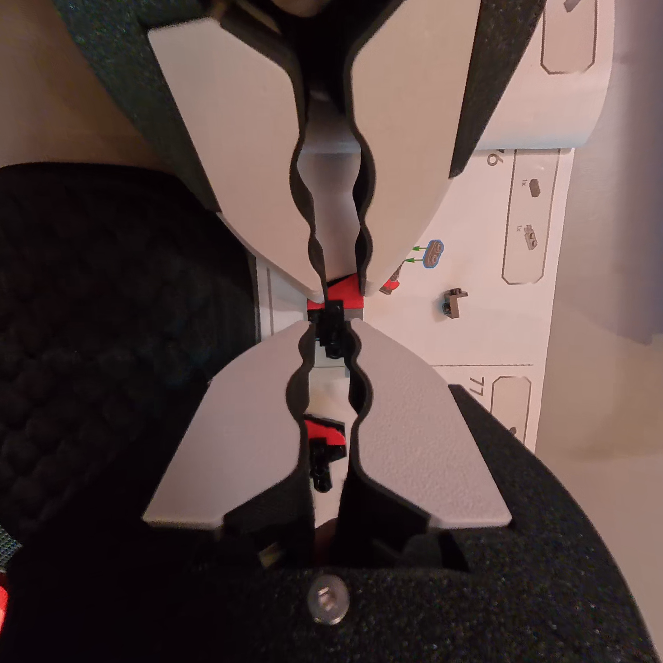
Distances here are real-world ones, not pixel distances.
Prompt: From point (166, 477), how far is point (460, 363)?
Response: 13.0 cm

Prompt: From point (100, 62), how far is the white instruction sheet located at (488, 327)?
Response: 15.1 cm

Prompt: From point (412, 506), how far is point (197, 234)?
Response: 12.3 cm

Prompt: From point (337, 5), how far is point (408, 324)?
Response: 10.7 cm

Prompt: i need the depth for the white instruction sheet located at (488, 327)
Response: 15.9 cm

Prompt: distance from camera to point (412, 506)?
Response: 6.4 cm

